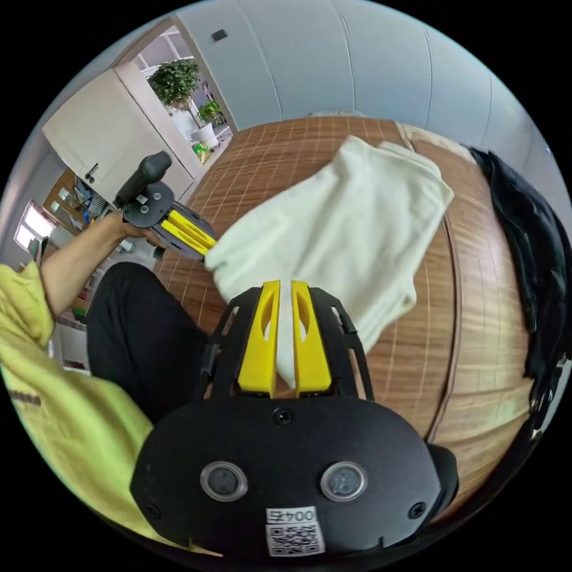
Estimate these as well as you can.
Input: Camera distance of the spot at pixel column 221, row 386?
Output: Around 5.7 cm
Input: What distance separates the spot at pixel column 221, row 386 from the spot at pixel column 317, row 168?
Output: Around 50.1 cm
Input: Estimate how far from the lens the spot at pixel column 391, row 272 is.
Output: Around 22.1 cm
